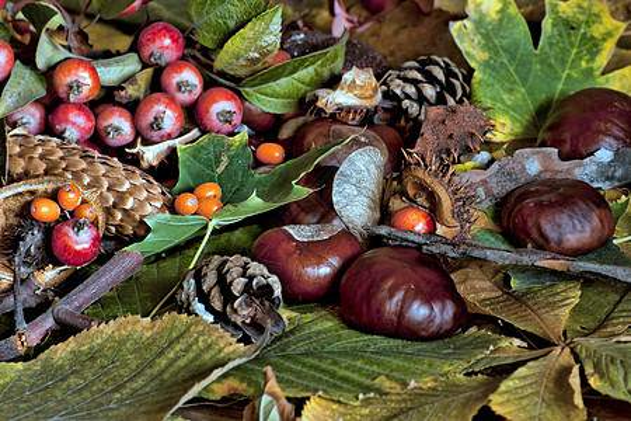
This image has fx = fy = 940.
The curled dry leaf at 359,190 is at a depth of 10.9 in.
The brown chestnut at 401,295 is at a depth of 9.4 in.
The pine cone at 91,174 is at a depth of 10.7 in.
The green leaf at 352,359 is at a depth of 9.2 in.
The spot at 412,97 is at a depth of 12.4 in.
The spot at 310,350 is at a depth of 9.4 in.
